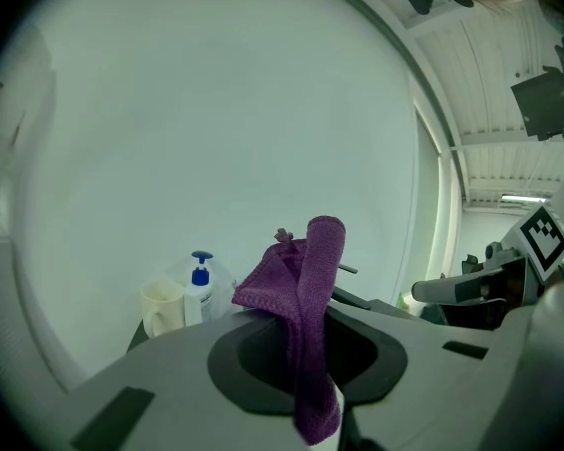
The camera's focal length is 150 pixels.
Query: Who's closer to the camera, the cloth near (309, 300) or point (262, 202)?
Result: cloth near (309, 300)
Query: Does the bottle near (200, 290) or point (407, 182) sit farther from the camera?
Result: point (407, 182)
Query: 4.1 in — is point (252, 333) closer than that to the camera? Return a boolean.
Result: True
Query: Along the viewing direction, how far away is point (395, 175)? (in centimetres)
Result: 58.0
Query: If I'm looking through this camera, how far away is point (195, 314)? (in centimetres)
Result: 22.0
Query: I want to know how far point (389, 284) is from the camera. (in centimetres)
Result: 64.5
